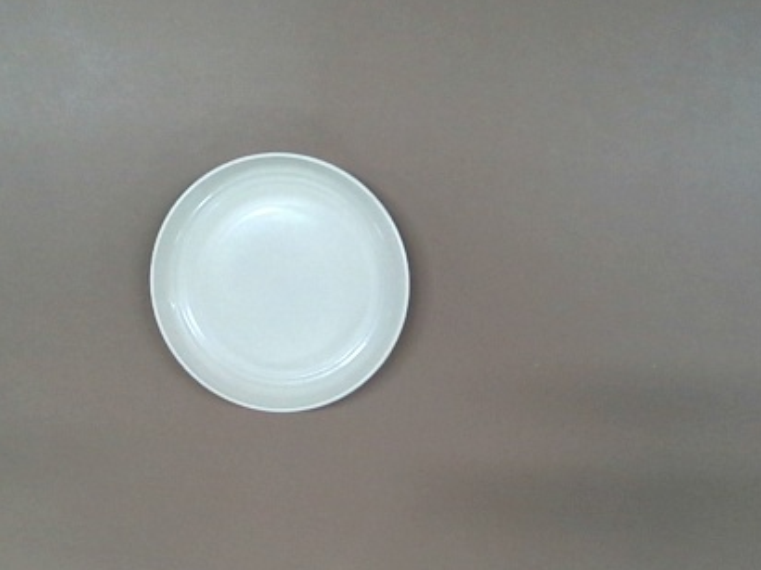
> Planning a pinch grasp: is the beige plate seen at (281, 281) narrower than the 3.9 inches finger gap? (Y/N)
N
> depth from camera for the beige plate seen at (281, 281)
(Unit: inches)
22.4
